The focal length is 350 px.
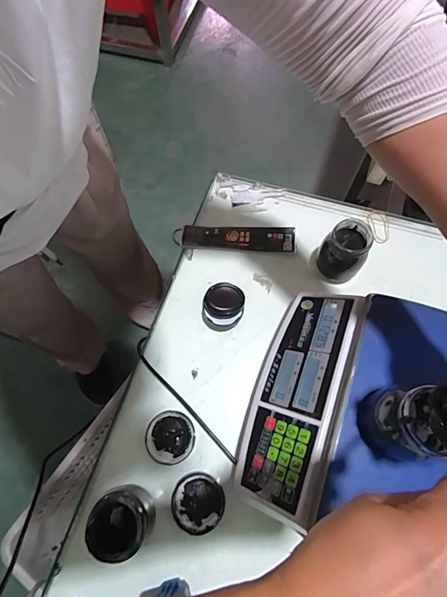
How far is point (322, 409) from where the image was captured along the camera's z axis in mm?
395

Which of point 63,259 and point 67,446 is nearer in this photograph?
point 67,446

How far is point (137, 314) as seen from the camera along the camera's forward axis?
1076 mm

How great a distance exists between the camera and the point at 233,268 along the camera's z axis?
55.9 cm

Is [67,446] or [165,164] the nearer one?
[67,446]

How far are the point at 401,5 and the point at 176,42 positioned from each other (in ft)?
5.789

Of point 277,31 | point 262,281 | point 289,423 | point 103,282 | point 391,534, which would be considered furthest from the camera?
point 103,282

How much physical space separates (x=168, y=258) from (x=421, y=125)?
109.7 cm

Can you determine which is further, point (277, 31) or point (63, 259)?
point (63, 259)

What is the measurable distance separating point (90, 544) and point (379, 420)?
33.0cm

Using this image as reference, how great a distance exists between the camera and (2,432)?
1081 mm

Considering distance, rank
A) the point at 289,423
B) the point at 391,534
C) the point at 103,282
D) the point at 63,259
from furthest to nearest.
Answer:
the point at 63,259, the point at 103,282, the point at 289,423, the point at 391,534

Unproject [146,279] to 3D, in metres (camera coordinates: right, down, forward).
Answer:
(-0.204, -0.052, 0.932)

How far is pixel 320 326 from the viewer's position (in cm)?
45.0

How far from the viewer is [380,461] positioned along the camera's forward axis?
35.5 cm

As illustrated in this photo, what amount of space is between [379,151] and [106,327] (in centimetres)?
102.3

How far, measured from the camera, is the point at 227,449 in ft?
1.524

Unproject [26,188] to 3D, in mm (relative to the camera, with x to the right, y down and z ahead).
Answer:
(-145, -81, 255)

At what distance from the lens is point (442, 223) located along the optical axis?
24.6 cm

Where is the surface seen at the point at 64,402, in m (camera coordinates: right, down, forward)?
(-0.503, 0.327, 1.129)

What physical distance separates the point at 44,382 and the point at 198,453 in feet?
2.829

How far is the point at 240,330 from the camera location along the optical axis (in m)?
0.533

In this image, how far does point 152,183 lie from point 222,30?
93.5cm
